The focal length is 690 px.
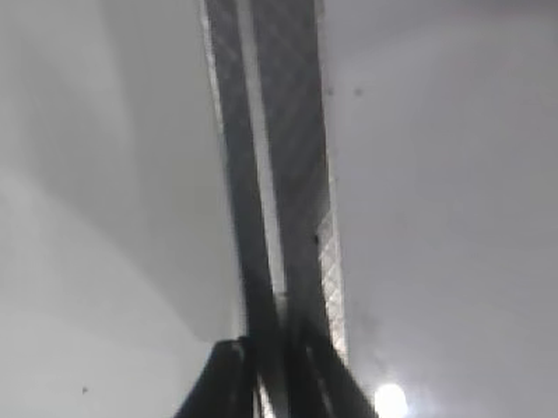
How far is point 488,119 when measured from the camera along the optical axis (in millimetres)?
124

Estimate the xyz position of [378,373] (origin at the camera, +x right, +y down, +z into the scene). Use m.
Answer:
(0.021, 0.035, 0.148)

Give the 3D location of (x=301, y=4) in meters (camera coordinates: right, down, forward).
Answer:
(0.004, -0.034, 0.114)

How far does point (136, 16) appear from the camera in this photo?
0.113 m

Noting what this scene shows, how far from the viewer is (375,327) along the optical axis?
0.143 meters

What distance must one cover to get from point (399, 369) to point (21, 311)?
7.8 cm

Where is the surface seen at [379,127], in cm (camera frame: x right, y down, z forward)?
(1.8, -1.5, 12.5)

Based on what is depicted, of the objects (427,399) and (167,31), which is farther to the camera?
(427,399)

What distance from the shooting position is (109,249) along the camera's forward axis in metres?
0.129

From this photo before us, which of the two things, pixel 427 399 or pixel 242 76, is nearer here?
pixel 242 76

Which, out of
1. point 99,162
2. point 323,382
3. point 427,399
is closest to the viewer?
point 323,382

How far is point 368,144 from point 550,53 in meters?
0.034

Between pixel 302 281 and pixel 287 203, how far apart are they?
1.6 centimetres

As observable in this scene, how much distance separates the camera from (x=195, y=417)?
90 millimetres

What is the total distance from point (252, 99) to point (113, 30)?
0.026 meters

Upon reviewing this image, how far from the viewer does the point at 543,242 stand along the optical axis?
0.136 meters

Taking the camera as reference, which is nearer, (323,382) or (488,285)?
(323,382)

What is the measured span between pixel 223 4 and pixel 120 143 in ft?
0.098

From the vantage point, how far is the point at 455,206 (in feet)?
0.433

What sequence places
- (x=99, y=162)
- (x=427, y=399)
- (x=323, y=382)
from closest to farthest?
(x=323, y=382) → (x=99, y=162) → (x=427, y=399)

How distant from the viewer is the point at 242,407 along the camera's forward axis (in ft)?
0.306

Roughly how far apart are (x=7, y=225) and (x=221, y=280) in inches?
1.62

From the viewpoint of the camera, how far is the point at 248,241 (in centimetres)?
12.9
